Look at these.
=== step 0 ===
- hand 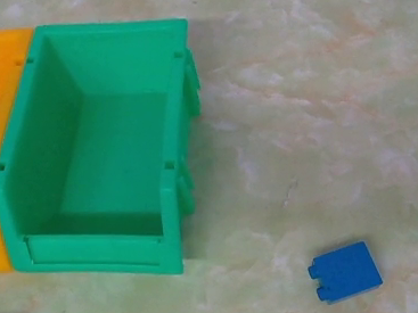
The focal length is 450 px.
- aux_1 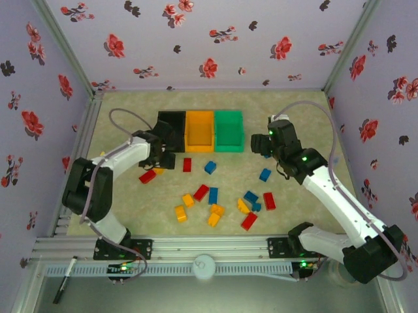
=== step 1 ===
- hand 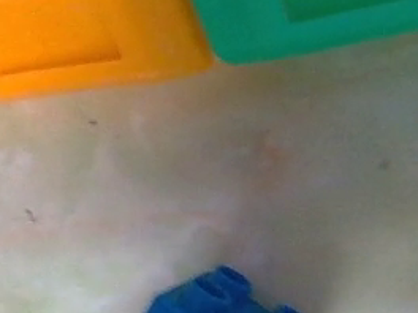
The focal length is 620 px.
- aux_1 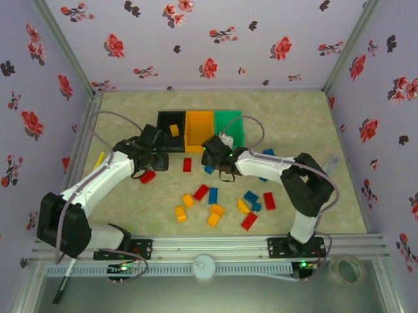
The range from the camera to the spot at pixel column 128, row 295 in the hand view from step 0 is 325mm.
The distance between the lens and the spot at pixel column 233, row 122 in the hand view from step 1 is 149mm.
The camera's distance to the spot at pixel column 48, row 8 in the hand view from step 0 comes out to 481mm.
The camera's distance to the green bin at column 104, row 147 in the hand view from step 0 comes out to 385mm.
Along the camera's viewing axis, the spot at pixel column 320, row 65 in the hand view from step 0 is 397mm out.
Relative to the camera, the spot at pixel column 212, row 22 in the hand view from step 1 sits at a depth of 110mm.
